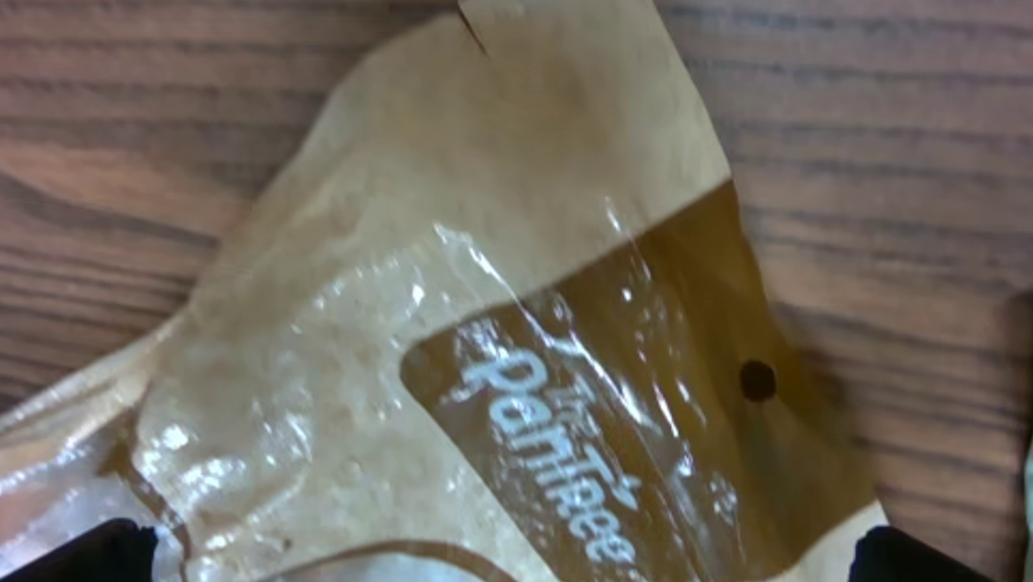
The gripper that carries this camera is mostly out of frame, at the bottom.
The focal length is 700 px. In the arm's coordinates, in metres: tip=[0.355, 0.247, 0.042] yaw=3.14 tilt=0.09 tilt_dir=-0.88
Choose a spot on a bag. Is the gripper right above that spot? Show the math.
Bag: pixel (548, 416)
Going straight down, the gripper lands at: (530, 441)
Offset right in the image ≈ 0.003 m
Offset up in the image ≈ 0.006 m
Image right, in the arm's axes = (cos(yaw), sin(yaw)) = (cos(3.14), sin(3.14)) = (-1.000, 0.002)
Image up, in the arm's axes = (-sin(yaw), cos(yaw)) = (-0.002, -1.000)
Move = offset right × image right + offset up × image up = 0.003 × (-1.000, 0.002) + 0.006 × (-0.002, -1.000) = (-0.003, -0.006) m
Target = tip + move = (0.355, 0.247) + (-0.003, -0.006) = (0.352, 0.241) m
Length of the move = √((-0.003)² + (-0.006)²) = 0.007 m
Lined up (within 0.02 m)? 0.007 < 0.02, so yes
